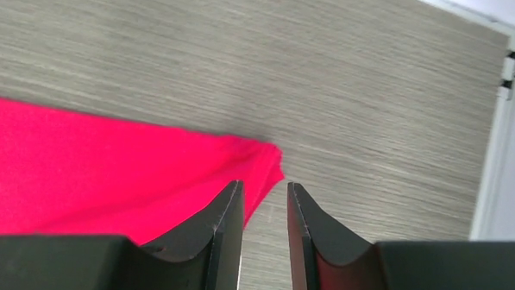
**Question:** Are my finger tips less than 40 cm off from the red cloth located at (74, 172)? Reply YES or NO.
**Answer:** YES.

